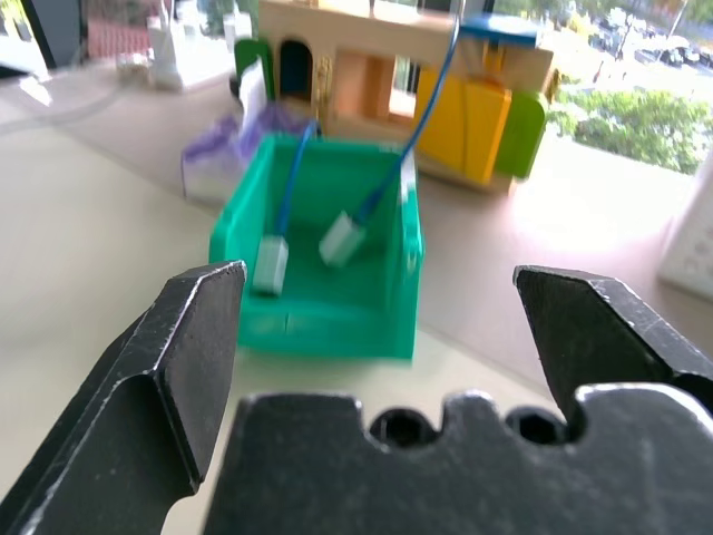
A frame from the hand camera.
Input: How far is it from point (403, 230) over to the teal-green plastic bin at pixel (324, 269)? Write "absent" for anything that's not in the picture.
Output: The distance is about 0.085m.
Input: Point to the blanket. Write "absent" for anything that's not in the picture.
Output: absent
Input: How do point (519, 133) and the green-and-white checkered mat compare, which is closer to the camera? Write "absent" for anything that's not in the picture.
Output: absent
